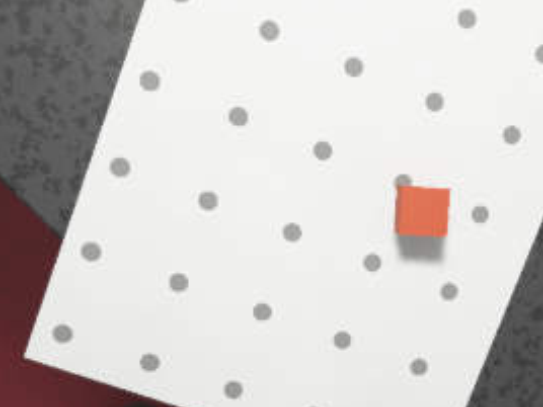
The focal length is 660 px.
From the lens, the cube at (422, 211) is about 0.36 m away.
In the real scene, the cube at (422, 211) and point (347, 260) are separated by 0.06 m, point to point.
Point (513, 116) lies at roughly 0.38 m from the camera.
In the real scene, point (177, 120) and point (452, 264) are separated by 0.18 m, point to point.
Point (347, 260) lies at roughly 0.39 m from the camera.
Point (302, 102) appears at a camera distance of 0.39 m.
